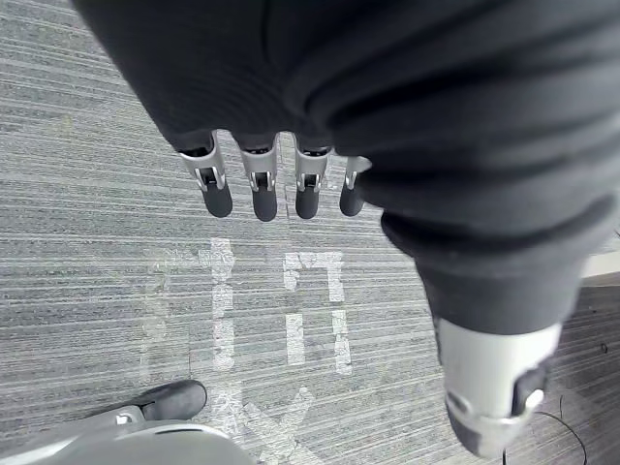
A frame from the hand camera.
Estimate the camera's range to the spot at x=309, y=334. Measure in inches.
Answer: ~28.0 in
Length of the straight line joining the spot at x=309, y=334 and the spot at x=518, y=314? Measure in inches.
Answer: ~27.0 in
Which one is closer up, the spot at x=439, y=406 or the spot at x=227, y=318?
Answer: the spot at x=227, y=318
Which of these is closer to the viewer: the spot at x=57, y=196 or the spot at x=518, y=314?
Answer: the spot at x=518, y=314
